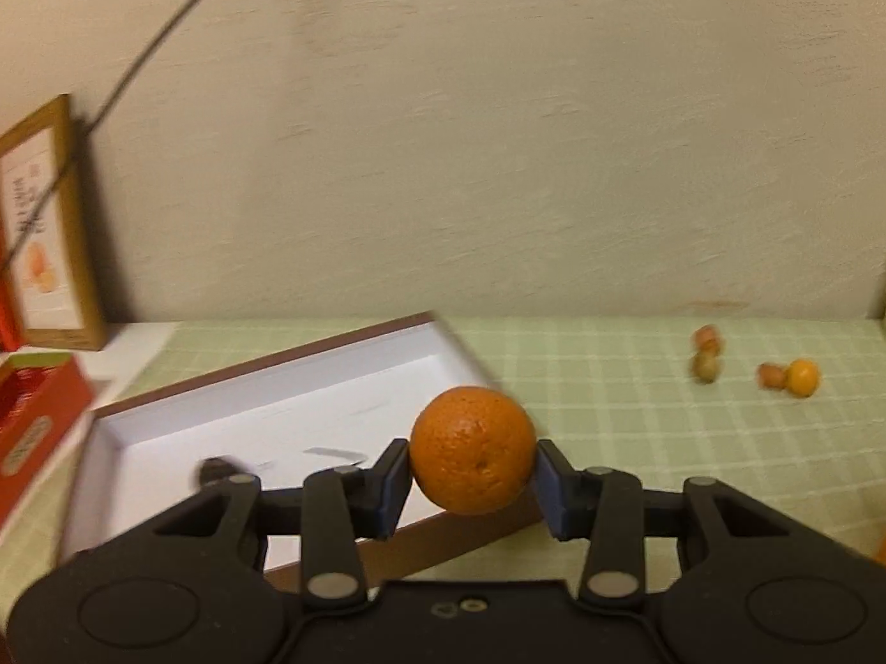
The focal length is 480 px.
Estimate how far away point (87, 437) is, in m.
0.288
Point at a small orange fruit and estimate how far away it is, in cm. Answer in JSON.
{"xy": [473, 438], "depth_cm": 13.3}
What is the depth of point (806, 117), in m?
0.367
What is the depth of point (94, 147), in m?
0.439
